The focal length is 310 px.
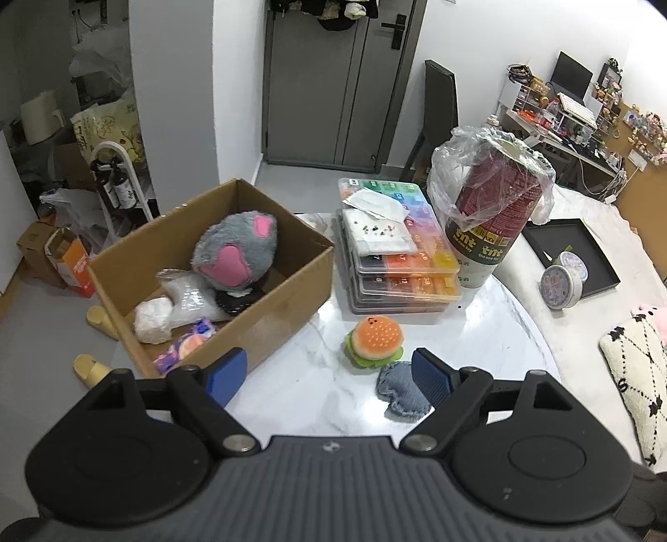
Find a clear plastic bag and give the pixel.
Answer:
[190, 298]

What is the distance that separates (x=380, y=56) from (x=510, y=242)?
1.489 m

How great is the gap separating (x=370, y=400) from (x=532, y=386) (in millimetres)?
234

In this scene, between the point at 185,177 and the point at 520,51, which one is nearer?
the point at 185,177

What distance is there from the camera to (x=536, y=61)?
46.78 inches

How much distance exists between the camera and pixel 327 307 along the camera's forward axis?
362 millimetres

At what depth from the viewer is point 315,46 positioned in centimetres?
127.4

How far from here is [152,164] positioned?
0.812 m

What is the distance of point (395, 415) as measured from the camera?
0.285 m

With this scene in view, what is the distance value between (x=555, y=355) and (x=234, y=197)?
82.5 centimetres

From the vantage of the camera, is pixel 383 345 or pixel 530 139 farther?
pixel 530 139

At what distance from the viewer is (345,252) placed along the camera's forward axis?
1.347 ft

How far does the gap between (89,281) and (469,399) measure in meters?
1.407

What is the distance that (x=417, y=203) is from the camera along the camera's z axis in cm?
42.4

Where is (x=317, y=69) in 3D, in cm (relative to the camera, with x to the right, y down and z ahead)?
(-6.8, -111.6, 138.3)

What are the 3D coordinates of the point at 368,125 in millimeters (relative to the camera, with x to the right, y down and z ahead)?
(224, -900, 1653)

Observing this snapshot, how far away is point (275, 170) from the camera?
1.782m

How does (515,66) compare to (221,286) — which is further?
(515,66)

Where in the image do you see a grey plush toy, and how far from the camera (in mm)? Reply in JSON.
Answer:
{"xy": [237, 254], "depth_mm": 291}
